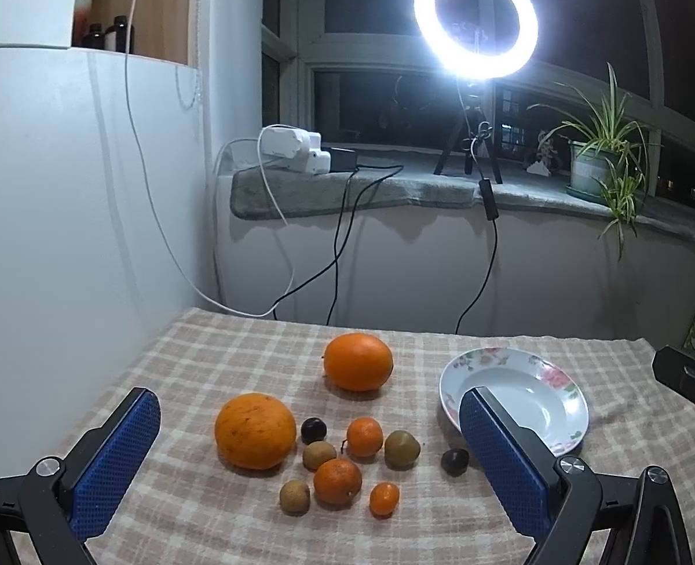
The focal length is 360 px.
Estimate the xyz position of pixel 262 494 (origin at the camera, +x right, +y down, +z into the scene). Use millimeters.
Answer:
(-68, 178, 255)

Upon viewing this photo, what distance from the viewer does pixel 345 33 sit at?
107.5cm

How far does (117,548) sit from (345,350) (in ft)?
0.961

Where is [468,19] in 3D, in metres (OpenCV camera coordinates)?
(0.252, -0.510, 0.531)

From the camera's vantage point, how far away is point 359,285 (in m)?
0.651

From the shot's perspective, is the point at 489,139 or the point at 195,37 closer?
the point at 195,37

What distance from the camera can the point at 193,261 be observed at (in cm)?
56.4

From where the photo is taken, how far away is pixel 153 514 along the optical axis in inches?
8.37

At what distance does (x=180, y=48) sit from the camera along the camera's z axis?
0.472 metres

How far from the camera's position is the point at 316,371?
415mm

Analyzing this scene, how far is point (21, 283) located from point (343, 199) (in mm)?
462

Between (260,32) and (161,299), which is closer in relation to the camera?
(161,299)

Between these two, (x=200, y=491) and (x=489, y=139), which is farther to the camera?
(x=489, y=139)

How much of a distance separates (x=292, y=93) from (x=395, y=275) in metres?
0.885

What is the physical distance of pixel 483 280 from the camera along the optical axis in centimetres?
62.6

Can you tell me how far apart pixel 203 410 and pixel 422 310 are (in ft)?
1.453

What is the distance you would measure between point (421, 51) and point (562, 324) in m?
1.031

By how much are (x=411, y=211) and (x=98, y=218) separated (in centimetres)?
46.9

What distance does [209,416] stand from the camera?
0.330m

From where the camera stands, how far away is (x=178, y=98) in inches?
17.73

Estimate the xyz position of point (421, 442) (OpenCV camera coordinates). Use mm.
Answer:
(76, 157, 322)

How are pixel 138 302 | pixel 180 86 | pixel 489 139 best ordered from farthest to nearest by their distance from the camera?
pixel 489 139 > pixel 180 86 > pixel 138 302

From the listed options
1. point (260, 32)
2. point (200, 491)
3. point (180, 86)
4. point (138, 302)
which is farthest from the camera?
point (260, 32)
